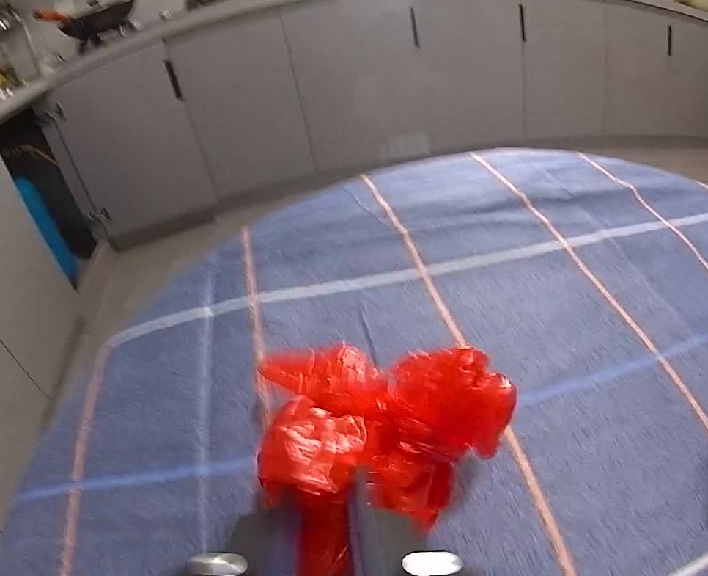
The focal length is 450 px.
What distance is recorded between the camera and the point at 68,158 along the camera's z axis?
1.382 meters

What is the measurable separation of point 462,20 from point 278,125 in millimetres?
780

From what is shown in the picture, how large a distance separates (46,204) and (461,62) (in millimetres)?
1590

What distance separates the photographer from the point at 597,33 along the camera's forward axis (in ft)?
4.858

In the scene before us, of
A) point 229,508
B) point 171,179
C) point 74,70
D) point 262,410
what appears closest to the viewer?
point 229,508

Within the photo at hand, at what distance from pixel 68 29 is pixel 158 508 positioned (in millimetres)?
1823

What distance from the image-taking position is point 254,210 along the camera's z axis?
170.3 cm

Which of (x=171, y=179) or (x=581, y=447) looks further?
(x=171, y=179)

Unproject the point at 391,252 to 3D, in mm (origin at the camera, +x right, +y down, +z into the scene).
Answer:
(22, -21, 261)

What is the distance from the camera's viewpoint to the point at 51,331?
3.486 ft

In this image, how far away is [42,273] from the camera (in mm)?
1064

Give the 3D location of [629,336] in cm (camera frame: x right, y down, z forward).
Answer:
(13.7, 1.8, 19.4)

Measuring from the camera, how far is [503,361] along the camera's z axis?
7.63 inches

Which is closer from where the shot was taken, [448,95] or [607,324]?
[607,324]

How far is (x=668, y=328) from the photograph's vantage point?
7.59 inches

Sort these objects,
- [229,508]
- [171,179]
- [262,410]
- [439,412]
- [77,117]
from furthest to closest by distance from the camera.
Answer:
1. [171,179]
2. [77,117]
3. [262,410]
4. [229,508]
5. [439,412]

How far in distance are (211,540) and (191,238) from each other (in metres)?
1.626

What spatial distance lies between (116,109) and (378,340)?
1552 millimetres

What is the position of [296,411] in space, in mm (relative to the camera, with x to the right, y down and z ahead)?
(-15, 33, 118)

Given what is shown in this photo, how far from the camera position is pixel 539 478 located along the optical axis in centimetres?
14.8

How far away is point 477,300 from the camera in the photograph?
22.5 centimetres

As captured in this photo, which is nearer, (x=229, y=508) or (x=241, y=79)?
(x=229, y=508)

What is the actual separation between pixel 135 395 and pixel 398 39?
1.570 m
